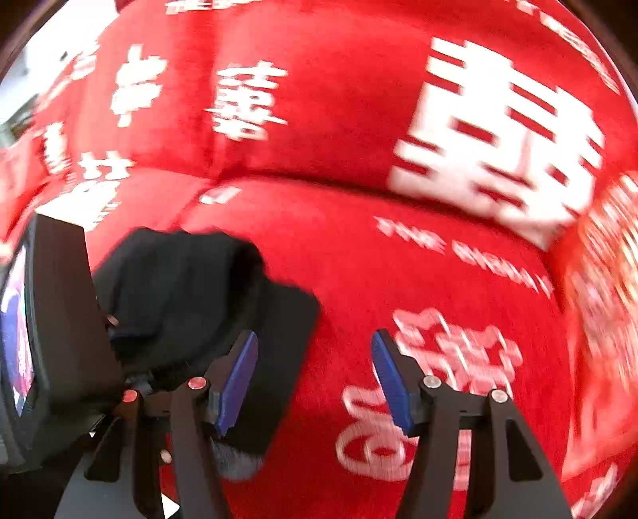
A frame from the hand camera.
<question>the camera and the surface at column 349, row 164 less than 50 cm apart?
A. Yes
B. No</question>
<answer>A</answer>
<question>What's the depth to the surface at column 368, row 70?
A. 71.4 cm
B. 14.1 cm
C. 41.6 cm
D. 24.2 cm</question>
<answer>D</answer>
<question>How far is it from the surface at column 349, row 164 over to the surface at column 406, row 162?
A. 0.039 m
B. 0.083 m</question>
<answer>B</answer>
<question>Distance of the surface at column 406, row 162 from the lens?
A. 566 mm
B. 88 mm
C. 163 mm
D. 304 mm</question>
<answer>D</answer>
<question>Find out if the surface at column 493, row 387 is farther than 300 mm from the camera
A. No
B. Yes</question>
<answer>A</answer>
